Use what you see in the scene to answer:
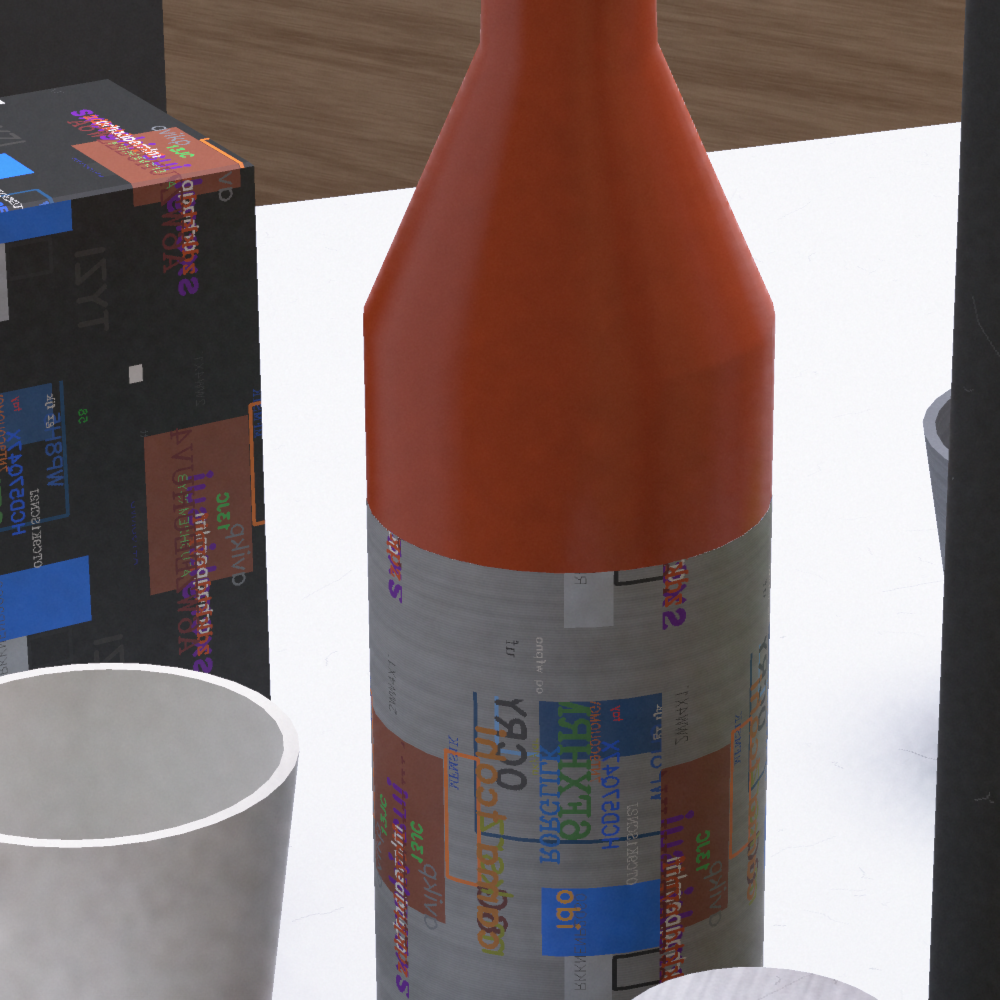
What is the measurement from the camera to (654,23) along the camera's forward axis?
74.6 centimetres

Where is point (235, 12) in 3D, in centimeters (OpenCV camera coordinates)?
(-23.7, -43.7, 376.0)

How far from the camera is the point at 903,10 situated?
340.5 cm

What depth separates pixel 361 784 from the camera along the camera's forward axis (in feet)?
3.313

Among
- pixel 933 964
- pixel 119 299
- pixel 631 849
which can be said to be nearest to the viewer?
pixel 933 964

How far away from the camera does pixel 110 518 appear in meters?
0.877

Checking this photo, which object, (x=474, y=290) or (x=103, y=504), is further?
(x=103, y=504)

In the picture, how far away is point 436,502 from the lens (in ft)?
2.478

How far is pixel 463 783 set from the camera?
774 millimetres

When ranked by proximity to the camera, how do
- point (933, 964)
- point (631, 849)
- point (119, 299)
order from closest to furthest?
point (933, 964) → point (631, 849) → point (119, 299)

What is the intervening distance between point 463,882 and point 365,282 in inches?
22.61

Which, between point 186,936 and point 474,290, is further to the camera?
point 186,936

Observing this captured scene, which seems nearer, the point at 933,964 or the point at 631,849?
the point at 933,964

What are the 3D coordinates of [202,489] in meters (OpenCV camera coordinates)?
(-0.063, -0.002, 0.887)

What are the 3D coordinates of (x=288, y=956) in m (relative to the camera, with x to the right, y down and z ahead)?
(-0.047, 0.101, 0.932)

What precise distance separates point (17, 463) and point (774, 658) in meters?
0.276

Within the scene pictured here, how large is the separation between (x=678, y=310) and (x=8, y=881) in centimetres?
16.5

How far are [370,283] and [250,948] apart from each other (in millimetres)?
553

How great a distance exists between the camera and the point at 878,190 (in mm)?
1418

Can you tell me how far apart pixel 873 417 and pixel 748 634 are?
1.501 feet

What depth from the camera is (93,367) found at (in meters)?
0.863

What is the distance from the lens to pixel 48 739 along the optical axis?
846 millimetres

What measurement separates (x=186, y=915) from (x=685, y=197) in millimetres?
166
